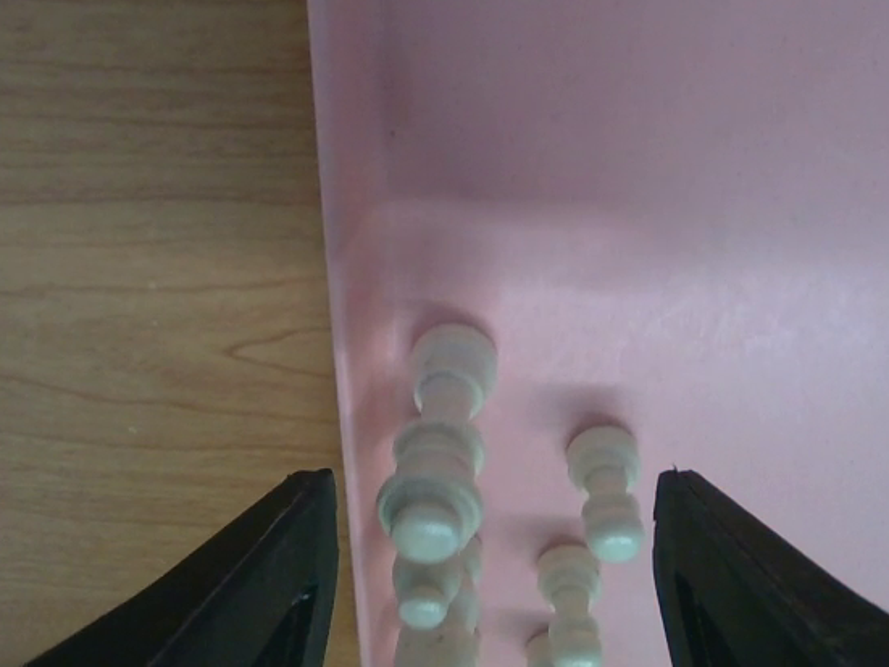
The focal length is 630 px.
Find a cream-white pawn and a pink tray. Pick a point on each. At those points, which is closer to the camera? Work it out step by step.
Cream-white pawn: at (604, 464), depth ≈ 13.5 cm
Pink tray: at (686, 141), depth ≈ 11.2 cm
Depths: 11.2 < 13.5
Closer to the camera: pink tray
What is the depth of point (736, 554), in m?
0.07
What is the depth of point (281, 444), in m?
0.15
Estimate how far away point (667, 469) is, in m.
0.14
